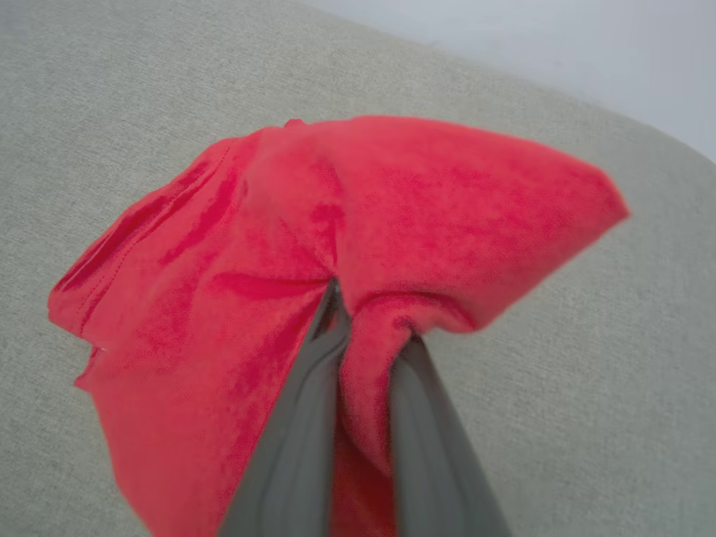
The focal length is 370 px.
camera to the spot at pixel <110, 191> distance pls 9.1 inches.
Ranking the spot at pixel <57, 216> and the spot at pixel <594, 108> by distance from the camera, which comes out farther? The spot at pixel <594, 108>.
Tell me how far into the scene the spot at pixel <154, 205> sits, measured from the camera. 8.3 inches.
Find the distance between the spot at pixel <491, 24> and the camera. 17.2 inches.
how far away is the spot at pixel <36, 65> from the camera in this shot 10.6 inches.
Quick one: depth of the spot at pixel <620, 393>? 8.6 inches.
